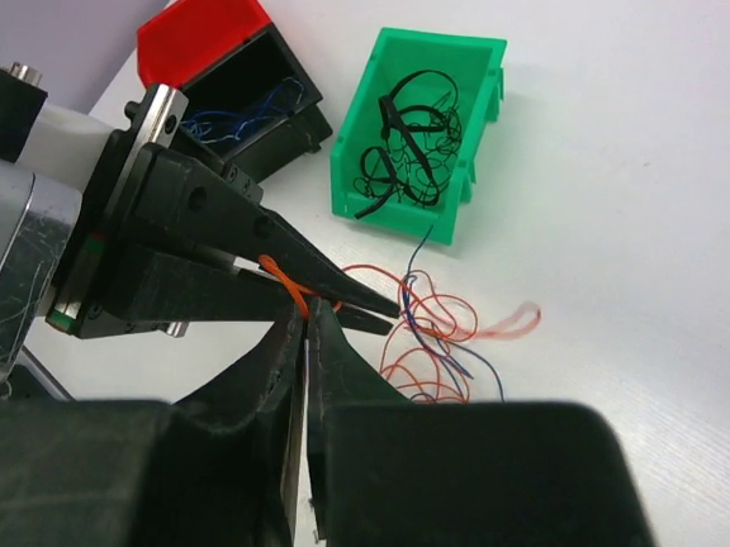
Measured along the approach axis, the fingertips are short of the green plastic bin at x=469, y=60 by 34 cm.
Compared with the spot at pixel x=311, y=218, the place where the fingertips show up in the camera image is lower.
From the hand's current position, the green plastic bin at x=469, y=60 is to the right.
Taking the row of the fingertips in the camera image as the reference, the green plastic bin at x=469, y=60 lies above it.
